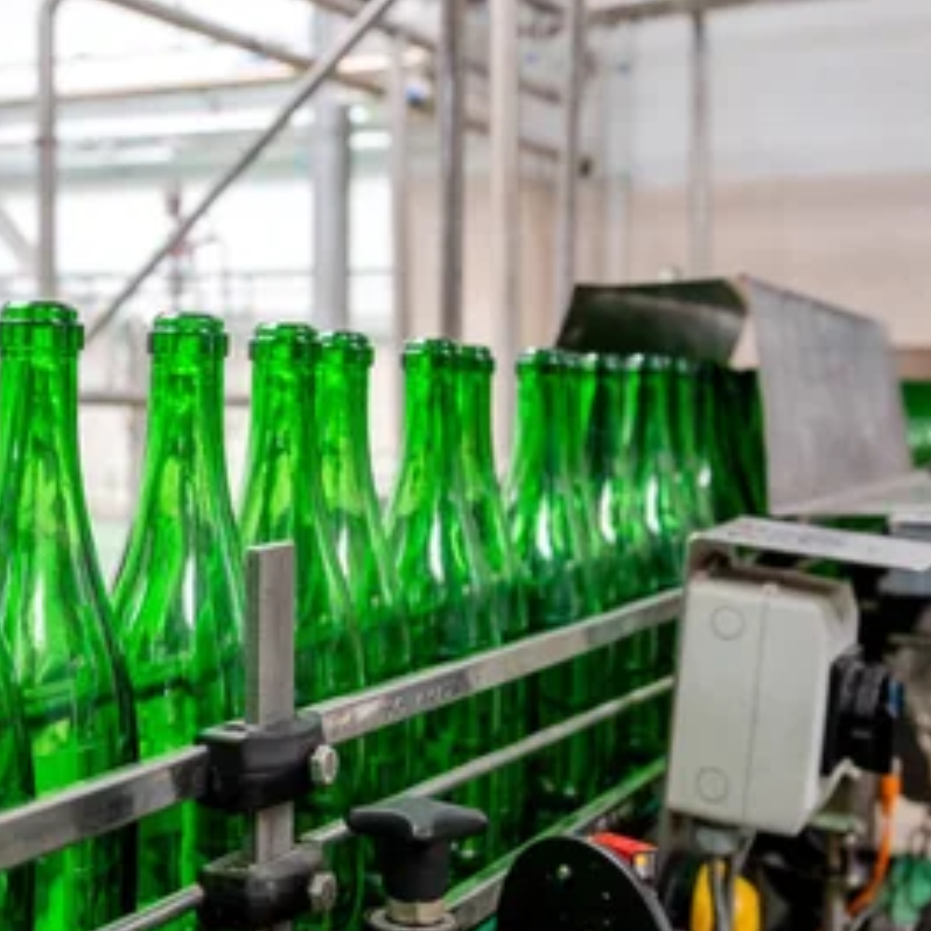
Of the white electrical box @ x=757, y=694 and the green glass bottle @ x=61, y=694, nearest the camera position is the green glass bottle.
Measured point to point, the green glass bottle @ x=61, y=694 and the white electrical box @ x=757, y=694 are 13 inches apart.
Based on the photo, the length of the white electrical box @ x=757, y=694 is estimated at 4 inches.
